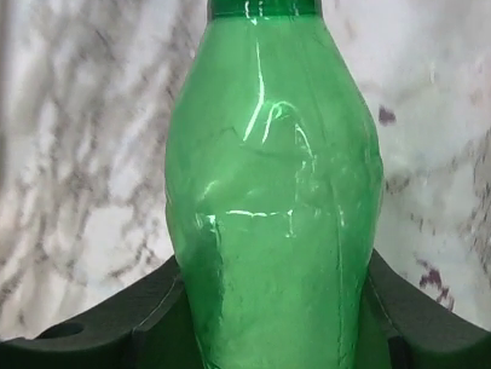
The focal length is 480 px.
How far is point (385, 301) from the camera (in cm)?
9.3
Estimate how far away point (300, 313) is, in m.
0.096
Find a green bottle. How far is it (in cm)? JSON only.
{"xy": [275, 130], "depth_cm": 9.2}
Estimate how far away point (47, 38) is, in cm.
30.1
